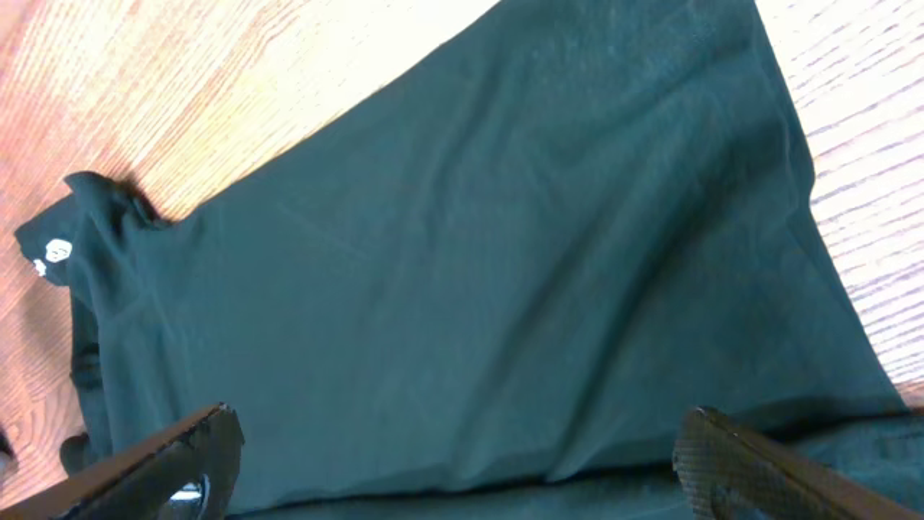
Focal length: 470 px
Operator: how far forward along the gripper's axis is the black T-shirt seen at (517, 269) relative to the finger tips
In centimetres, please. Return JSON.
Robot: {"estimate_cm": 15.4}
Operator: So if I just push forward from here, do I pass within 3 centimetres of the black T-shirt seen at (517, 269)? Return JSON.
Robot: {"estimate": false}
